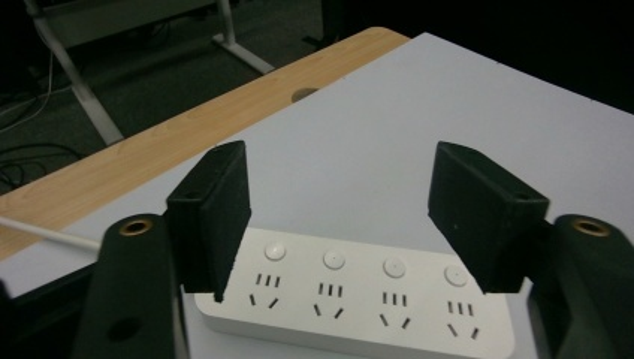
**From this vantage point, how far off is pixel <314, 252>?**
About 9.1 inches.

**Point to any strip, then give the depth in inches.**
<359, 298>, 8.3 inches

